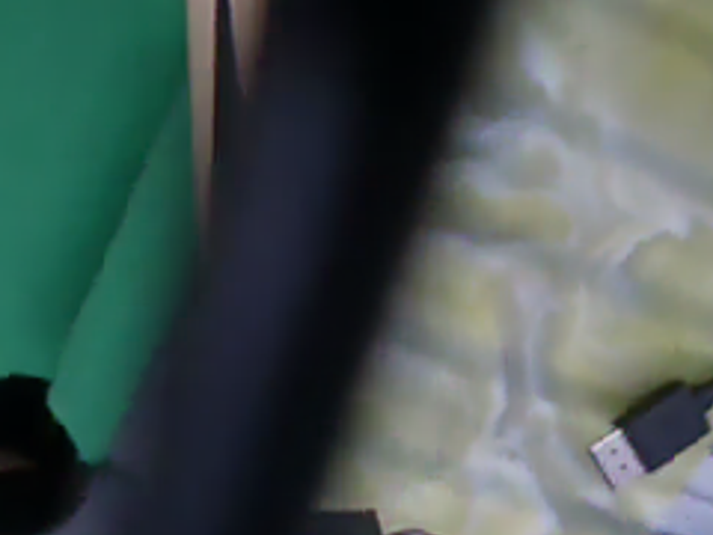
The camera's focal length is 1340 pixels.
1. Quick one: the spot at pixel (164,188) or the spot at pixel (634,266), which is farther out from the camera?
The spot at pixel (634,266)
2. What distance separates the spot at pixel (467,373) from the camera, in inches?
17.0 in
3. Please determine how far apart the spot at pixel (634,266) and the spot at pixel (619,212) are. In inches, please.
0.8 in
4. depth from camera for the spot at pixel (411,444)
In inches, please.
17.2 in
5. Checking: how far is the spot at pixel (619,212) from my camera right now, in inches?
16.6 in
